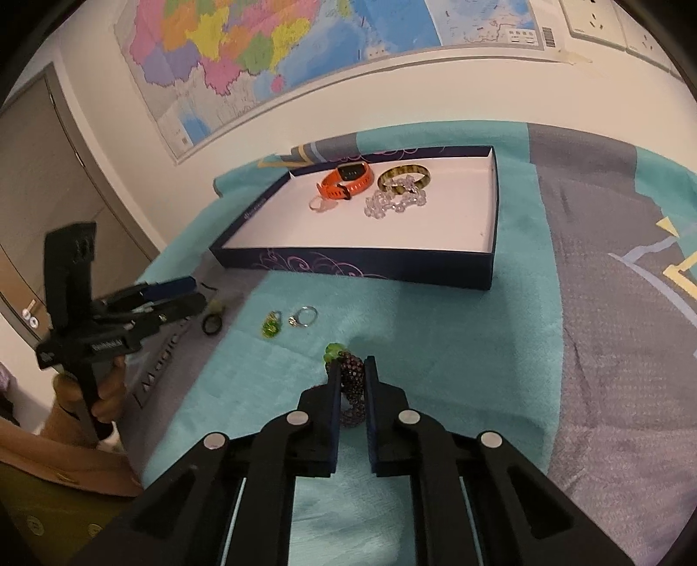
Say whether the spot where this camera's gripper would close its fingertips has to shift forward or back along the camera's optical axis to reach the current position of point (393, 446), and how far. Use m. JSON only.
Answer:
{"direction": "back", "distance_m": 0.061}

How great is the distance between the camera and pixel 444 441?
0.064 metres

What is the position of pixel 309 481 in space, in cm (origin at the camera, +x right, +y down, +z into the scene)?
(-2.2, 9.7, 11.9)

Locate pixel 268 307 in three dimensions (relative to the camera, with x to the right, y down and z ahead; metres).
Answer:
(-0.071, 0.005, 0.225)

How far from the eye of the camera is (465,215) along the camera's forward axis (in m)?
0.212

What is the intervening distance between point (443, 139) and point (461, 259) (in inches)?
9.98

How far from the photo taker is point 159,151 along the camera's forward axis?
1.983ft

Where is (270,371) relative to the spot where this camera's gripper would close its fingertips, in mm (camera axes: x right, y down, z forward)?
(-57, 13, 49)

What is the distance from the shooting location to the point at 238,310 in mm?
238

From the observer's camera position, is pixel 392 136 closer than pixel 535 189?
No

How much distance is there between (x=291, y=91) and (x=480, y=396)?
0.492 metres

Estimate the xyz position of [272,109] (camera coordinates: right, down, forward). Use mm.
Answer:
(-143, -355, 386)

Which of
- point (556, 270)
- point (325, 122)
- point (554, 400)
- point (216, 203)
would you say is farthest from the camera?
point (216, 203)

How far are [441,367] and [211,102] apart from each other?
0.648 meters

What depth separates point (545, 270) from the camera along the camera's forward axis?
150 mm

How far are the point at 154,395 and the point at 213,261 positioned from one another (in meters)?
0.198

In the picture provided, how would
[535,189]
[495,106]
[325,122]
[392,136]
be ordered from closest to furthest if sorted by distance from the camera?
[535,189] < [495,106] < [392,136] < [325,122]

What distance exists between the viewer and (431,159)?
27.2 cm

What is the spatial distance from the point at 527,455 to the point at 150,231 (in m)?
1.652

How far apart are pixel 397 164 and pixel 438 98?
0.125 m

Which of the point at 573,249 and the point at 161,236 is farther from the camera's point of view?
the point at 161,236

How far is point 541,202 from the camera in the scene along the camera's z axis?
0.189m

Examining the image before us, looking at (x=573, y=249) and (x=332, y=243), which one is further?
(x=332, y=243)

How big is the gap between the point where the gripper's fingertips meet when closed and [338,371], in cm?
1.9

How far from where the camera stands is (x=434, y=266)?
0.536 ft

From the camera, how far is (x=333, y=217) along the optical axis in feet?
0.922

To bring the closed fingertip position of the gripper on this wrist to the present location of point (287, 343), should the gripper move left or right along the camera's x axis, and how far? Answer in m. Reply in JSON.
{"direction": "left", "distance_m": 0.047}
